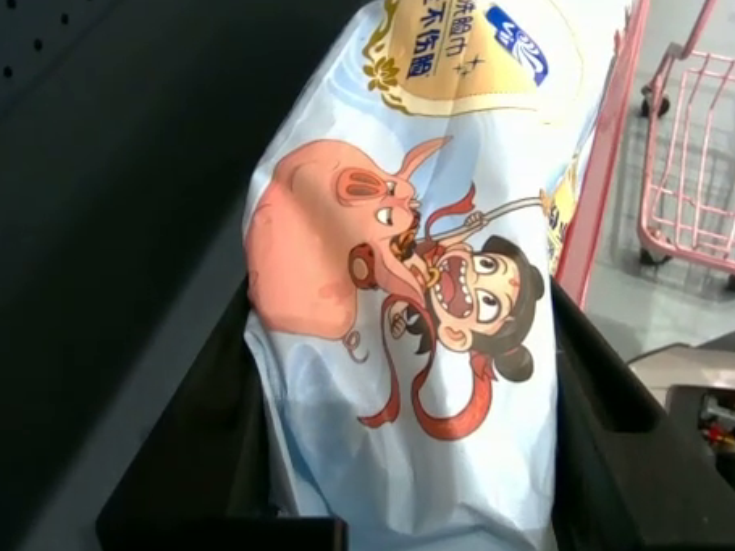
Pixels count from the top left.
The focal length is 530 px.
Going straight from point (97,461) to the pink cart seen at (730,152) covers 166.0 cm.
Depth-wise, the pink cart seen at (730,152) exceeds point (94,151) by 114.2 cm.
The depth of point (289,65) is 31.0 cm.
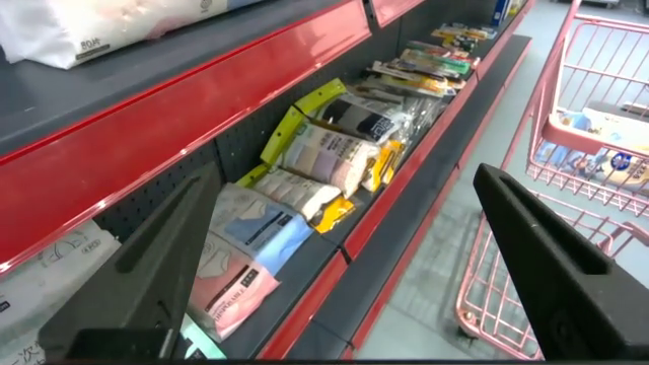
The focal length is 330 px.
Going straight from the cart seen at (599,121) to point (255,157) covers 66.9 cm.
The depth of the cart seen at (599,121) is 56.3 cm.
